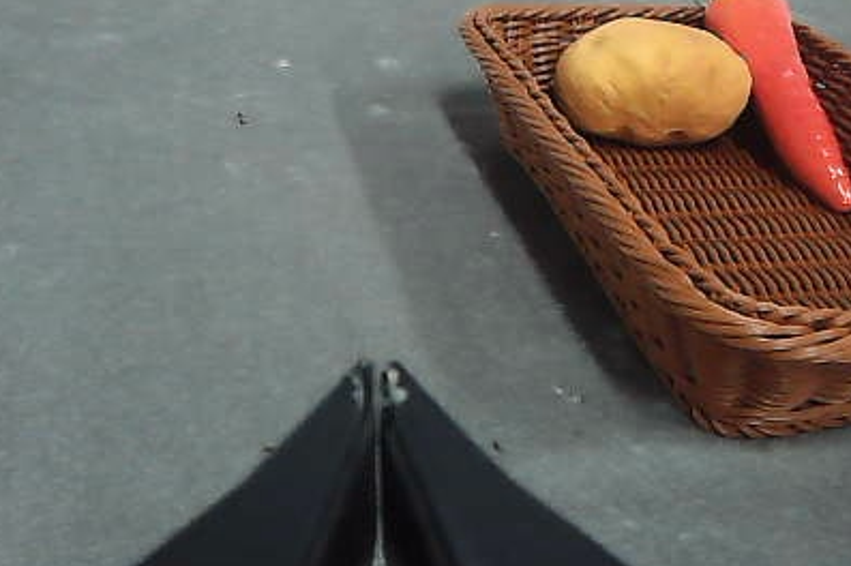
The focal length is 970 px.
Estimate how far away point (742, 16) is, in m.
0.495
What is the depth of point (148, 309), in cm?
36.0
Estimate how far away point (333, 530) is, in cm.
9.2
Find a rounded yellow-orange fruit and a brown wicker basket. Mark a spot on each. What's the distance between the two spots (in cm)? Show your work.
Rounded yellow-orange fruit: pixel (642, 80), depth ≈ 46.2 cm
Brown wicker basket: pixel (787, 316), depth ≈ 27.6 cm
Gap across the image ≈ 9.0 cm
Depth gap = 46.2 − 27.6 = 18.6 cm
Total distance = √(gap across the image² + depth gap²) = √(9.0² + 18.6²) = 20.7 cm
